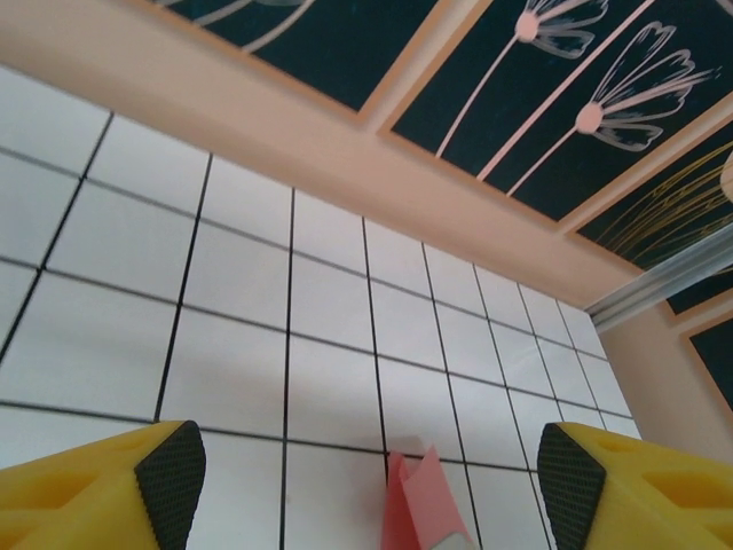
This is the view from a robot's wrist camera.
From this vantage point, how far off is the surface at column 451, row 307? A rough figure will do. 0.59 meters.
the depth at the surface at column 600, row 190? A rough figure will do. 0.62 meters.
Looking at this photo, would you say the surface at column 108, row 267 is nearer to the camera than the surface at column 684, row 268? Yes.
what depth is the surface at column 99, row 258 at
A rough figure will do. 0.36 meters.
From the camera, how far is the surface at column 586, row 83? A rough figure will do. 0.49 meters.
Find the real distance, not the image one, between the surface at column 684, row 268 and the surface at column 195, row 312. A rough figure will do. 0.78 meters.
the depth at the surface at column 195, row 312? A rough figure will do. 0.38 meters.
